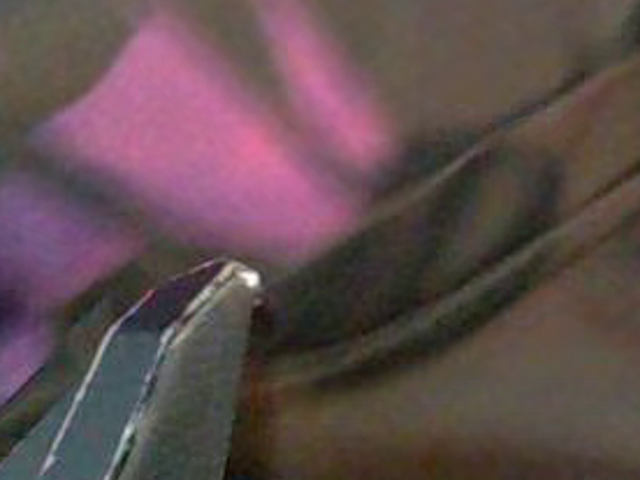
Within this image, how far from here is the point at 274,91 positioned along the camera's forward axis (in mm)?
136

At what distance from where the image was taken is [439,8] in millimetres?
142

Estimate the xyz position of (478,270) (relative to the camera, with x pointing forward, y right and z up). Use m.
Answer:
(0.130, 0.022, -0.004)

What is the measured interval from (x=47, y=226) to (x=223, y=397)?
0.157 ft

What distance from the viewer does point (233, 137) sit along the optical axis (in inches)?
5.33

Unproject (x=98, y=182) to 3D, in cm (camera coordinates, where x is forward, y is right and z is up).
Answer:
(13.4, -3.0, 0.8)

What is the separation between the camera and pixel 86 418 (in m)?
0.080

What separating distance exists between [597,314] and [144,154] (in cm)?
6.8

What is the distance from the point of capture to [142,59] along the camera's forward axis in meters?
0.134

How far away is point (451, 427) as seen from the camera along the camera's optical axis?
0.129 m

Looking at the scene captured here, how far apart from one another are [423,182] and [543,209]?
0.018 m

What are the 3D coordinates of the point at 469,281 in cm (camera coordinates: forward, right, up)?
(13.0, 2.1, -0.6)

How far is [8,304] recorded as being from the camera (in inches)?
5.43

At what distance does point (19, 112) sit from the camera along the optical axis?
13.3 cm

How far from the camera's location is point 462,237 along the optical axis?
129 mm

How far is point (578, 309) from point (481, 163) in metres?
0.026

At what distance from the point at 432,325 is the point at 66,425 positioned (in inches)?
2.39

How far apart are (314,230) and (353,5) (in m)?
0.034
